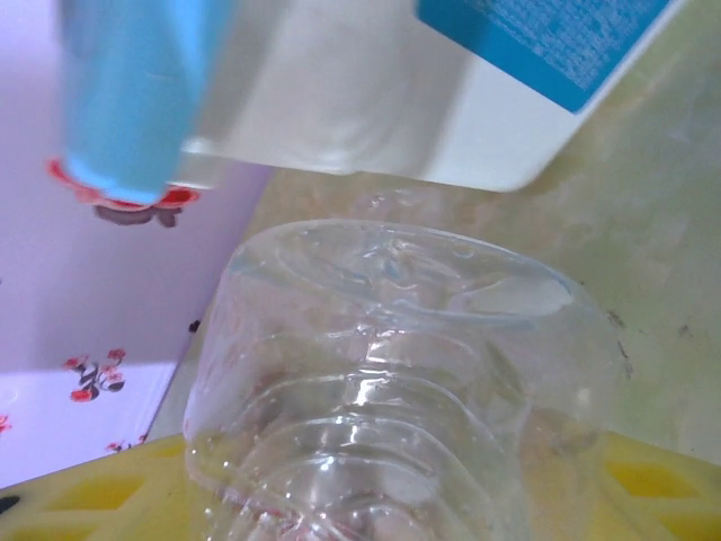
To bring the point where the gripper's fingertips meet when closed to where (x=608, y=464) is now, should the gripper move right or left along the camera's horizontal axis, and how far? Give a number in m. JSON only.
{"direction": "right", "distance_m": 0.038}

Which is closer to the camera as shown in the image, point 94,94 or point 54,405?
point 94,94

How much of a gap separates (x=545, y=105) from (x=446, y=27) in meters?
0.064

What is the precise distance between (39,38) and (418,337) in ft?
1.040

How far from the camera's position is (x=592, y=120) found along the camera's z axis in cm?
18.8

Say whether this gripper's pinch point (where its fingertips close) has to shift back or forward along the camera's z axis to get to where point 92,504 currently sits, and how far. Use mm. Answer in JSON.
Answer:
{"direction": "back", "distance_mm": 21}

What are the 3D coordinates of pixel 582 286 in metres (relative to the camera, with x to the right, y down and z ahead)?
(0.094, 0.007, 0.186)

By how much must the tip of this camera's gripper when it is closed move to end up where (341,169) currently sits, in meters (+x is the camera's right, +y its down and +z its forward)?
(-0.009, -0.069, 0.047)

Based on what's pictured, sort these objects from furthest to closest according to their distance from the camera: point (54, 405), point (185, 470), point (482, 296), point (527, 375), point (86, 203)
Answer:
point (54, 405) → point (86, 203) → point (482, 296) → point (527, 375) → point (185, 470)

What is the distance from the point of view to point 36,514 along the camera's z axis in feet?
0.198

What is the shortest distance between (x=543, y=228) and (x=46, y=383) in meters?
0.596

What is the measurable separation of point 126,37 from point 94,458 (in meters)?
0.811

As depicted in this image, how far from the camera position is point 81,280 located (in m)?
0.443

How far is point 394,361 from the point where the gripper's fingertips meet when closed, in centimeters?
12.9

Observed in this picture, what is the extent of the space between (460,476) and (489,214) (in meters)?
0.126

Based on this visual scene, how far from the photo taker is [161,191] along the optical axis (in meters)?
0.099

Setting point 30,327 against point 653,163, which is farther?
point 30,327

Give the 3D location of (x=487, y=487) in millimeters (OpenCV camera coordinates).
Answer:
(53, 93, 188)

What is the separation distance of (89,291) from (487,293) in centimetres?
42.6

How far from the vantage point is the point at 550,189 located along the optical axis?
7.90 inches

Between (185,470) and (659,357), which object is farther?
(659,357)

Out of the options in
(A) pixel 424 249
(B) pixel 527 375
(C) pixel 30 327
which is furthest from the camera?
(C) pixel 30 327

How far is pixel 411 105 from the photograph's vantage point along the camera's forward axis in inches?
5.10

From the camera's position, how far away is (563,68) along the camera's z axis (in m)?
0.150

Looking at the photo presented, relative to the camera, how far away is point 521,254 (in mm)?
209

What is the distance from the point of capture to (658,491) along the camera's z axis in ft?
0.225

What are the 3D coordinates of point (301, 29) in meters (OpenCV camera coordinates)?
(-0.014, -0.053, 0.096)
